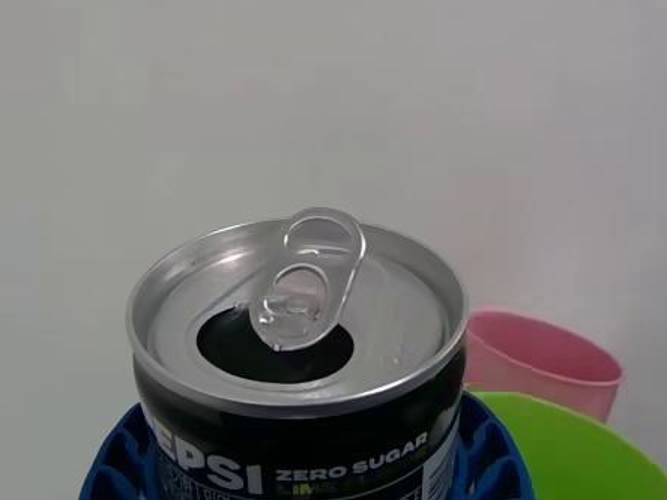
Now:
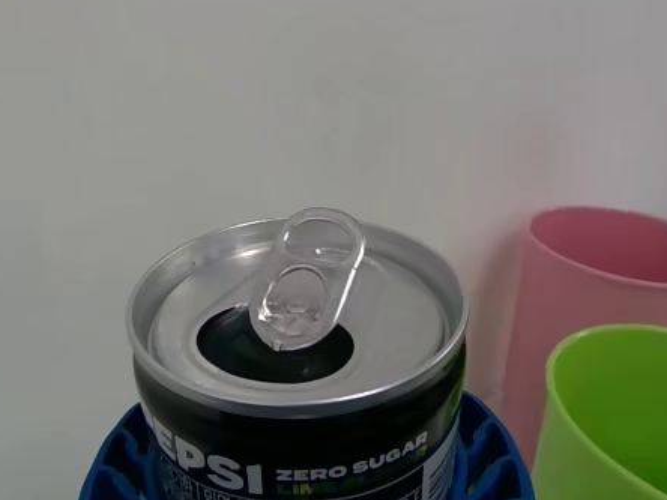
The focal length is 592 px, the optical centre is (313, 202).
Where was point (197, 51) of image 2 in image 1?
[244, 140]
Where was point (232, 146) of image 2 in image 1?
[253, 208]
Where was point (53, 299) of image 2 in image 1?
[109, 286]
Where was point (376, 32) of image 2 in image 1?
[370, 150]
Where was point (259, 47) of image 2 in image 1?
[285, 145]
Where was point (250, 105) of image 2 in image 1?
[271, 183]
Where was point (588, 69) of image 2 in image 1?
[539, 209]
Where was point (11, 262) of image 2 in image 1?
[91, 253]
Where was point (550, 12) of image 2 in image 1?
[509, 160]
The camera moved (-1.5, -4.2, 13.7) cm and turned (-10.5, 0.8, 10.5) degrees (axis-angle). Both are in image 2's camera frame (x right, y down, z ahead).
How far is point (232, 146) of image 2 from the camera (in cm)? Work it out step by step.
Same point in image 1: (253, 208)
Lens distortion: small
Without the rotation = (253, 208) rotated by (10.5, -0.8, -10.5) degrees = (236, 111)
Disparity in y = 111 - 146 = -35 px
Pixels from centre = 111 - 202 = -91 px
Depth = (focal length × move down - pixels from centre × move ahead) / disparity = (592 × (-4.2) - (-91) × 13.7) / (-35) = (-2486.4 - (-1246.7)) / (-35) = -1239.7 / (-35) = 35.4 cm
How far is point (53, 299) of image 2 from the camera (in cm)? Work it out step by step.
Same point in image 1: (109, 286)
Lens distortion: small
Without the rotation = (109, 286) rotated by (10.5, -0.8, -10.5) degrees = (112, 214)
Disparity in y = 214 - 299 = -85 px
Pixels from centre = 214 - 202 = 12 px
Depth = (focal length × move down - pixels from centre × move ahead) / disparity = (592 × (-4.2) - 12 × 13.7) / (-85) = (-2486.4 - 164.4) / (-85) = -2650.8 / (-85) = 31.2 cm
